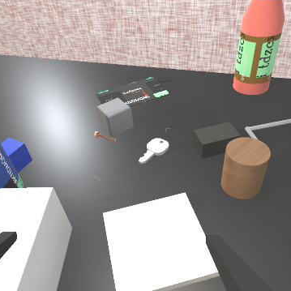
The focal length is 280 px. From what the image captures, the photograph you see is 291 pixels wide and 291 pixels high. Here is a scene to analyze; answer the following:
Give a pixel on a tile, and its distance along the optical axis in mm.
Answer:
(157, 247), 205 mm

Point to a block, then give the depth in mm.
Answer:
[213, 139], 274 mm

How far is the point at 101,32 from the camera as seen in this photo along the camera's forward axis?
80.6 cm

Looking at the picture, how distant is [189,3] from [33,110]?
18.97 inches

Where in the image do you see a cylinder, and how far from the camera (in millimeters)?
(245, 167), 216 millimeters

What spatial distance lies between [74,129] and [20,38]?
0.739m

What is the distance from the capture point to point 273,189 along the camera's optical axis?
245 mm

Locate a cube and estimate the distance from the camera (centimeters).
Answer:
(17, 153), 28.2 centimeters

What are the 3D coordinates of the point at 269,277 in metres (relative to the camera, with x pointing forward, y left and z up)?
(0.189, -0.084, -0.089)

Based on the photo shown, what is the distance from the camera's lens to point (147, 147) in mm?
296

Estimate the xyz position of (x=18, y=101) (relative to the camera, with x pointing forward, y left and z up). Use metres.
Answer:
(0.400, 0.179, 0.062)

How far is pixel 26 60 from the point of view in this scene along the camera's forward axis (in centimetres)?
50.5

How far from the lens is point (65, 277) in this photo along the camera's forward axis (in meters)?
0.200

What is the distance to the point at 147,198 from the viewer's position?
0.249m

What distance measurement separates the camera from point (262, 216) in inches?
8.88

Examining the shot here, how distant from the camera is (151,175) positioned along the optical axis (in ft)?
0.885

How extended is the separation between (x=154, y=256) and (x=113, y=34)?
71.5 cm

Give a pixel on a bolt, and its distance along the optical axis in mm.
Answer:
[98, 134], 317 mm

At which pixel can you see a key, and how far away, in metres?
[154,149], 0.292 metres

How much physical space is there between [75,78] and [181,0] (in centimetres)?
38.7
